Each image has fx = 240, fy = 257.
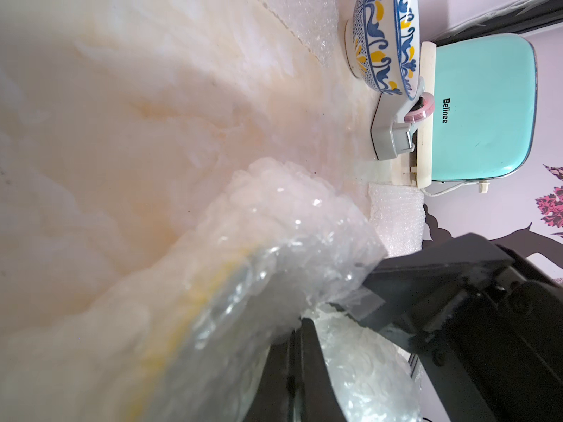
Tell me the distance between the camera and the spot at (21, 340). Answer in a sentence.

The camera is 69mm from the spot at (21, 340).

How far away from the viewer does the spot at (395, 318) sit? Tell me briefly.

111mm from the camera.

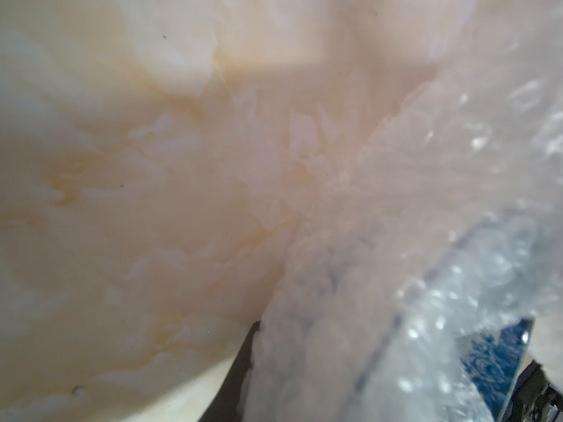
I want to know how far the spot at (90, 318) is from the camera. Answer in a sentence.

I'd say 74mm.

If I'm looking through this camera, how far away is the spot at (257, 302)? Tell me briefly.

Depth: 98mm.

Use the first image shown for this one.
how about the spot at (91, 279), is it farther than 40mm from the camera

yes

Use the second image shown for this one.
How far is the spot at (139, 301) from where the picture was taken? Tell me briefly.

Approximately 79mm.

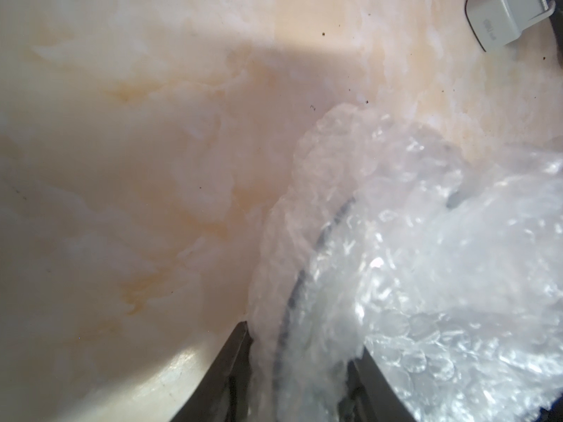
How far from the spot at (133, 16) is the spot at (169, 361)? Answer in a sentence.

It comes to 127mm.

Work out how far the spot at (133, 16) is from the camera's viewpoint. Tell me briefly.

Approximately 87mm.

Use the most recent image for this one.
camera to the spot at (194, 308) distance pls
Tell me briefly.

Somewhere near 106mm.

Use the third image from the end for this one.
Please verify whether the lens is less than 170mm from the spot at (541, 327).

yes

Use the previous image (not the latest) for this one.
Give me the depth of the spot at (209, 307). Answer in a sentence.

I'd estimate 90mm.

